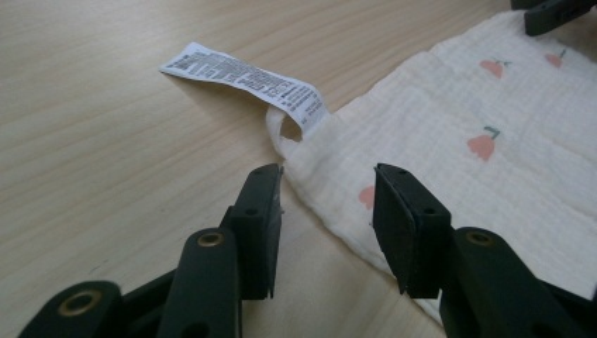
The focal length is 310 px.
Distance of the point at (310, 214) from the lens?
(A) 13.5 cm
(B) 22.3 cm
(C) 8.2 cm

(A) 13.5 cm

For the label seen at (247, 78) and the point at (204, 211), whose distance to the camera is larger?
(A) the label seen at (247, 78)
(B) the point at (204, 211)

(A) the label seen at (247, 78)

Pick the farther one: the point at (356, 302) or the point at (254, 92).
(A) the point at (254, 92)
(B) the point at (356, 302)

(A) the point at (254, 92)

